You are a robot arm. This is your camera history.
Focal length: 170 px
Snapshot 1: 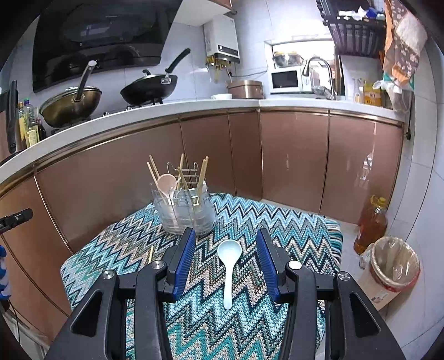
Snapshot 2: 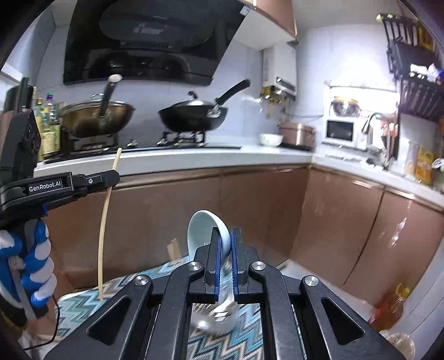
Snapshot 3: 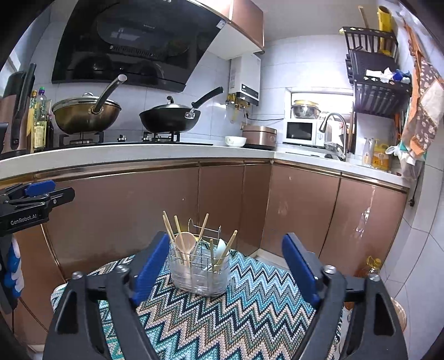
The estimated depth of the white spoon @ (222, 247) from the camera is 36.7cm.
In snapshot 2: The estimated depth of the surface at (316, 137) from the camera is 129.5cm.
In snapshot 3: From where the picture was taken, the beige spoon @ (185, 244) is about 37.9cm away.
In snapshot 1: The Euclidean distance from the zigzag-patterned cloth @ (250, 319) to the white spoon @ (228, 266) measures 11.9cm.
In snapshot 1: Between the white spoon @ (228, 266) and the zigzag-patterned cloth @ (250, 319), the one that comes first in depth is the zigzag-patterned cloth.
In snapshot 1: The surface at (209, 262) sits 33.2cm from the camera.
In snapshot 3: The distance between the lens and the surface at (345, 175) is 77.5cm.
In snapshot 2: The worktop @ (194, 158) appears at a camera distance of 45.6cm.
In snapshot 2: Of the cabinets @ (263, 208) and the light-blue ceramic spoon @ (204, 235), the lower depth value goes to the light-blue ceramic spoon.
